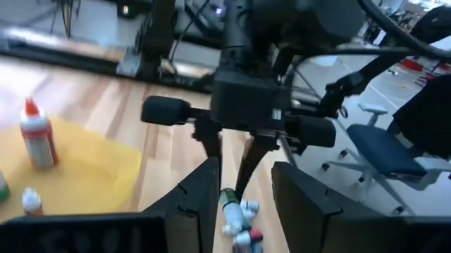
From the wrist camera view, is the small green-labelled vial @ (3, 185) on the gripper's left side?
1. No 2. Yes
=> 2
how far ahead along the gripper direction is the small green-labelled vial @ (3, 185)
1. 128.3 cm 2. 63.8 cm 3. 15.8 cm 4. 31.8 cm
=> 3
